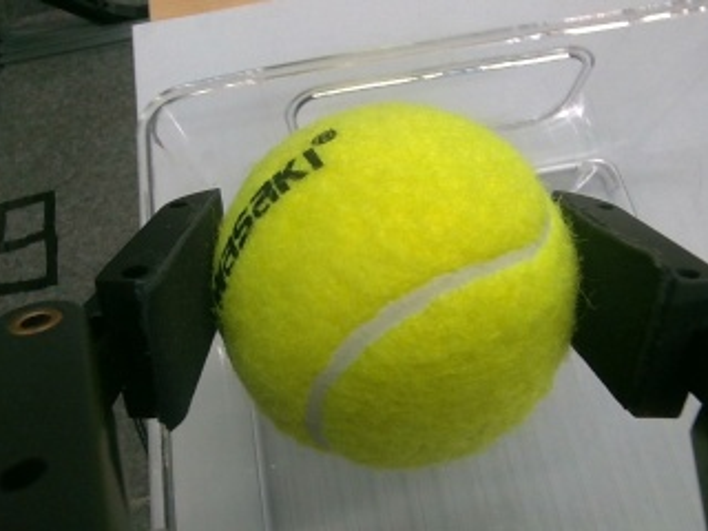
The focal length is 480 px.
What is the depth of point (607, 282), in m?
0.087
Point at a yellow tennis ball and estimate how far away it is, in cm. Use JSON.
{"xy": [394, 284], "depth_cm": 7.2}
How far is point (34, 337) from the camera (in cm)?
6.8
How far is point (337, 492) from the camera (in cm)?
14.3
